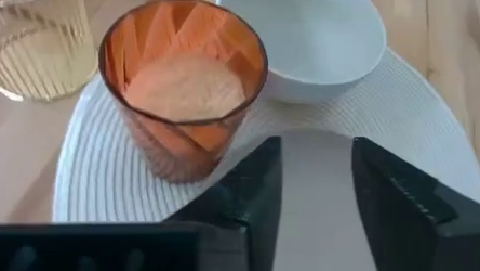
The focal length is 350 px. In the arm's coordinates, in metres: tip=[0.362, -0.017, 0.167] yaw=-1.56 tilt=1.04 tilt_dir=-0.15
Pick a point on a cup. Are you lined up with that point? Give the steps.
Cup: pixel (184, 87)
Going straight down, the gripper lands at: (236, 268)
Gap right in the image ≈ -0.053 m
Gap up in the image ≈ 0.092 m
Image right, in the arm's axes = (cos(yaw), sin(yaw)) = (cos(-1.56), sin(-1.56)) = (0.011, -1.000)
Image up, in the arm's axes = (-sin(yaw), cos(yaw)) = (1.000, 0.011)
Move = gap right · image right + gap up · image up = -0.053 · (0.011, -1.000) + 0.092 · (1.000, 0.011) = (0.091, 0.054) m
Target = tip + move = (0.362, -0.017) + (0.091, 0.054) = (0.453, 0.037) m
Length of the move = √(0.091² + 0.054²) = 0.106 m
Lined up (within 0.02 m)? 0.106 ≥ 0.02, so no
